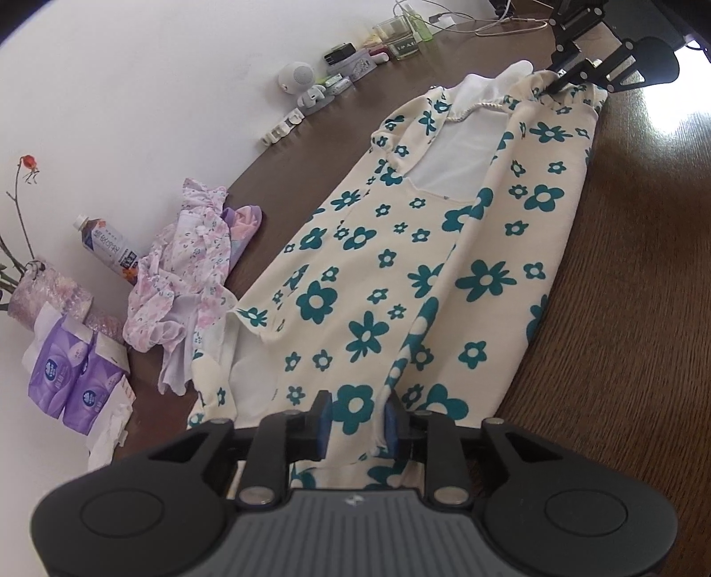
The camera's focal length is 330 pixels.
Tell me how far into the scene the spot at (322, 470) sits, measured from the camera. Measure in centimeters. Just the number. 16.8
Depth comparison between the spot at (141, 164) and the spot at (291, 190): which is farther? spot at (141, 164)
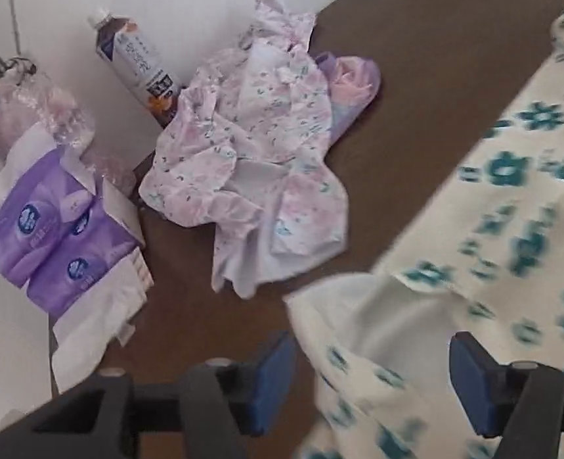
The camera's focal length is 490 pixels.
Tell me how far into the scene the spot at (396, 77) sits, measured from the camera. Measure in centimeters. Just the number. 46.2
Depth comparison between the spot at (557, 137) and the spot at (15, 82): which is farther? spot at (15, 82)
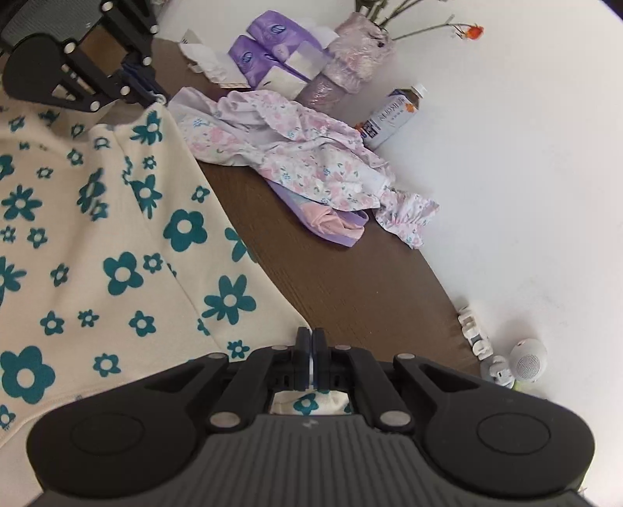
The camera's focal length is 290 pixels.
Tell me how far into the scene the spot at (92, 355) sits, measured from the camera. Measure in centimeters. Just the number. 11.3
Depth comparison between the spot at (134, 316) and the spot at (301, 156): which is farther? spot at (301, 156)
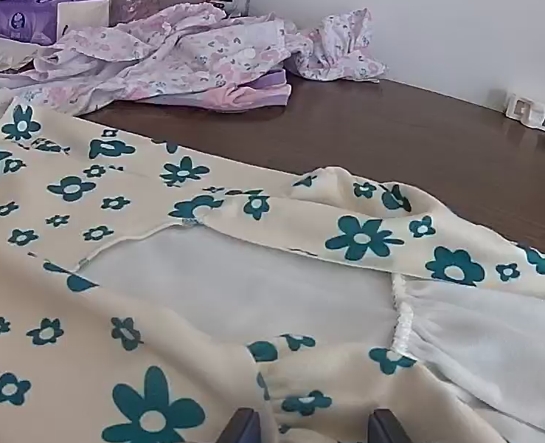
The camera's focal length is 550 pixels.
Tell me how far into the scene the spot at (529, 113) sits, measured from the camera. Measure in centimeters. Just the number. 59.0
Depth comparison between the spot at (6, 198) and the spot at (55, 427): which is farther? spot at (6, 198)
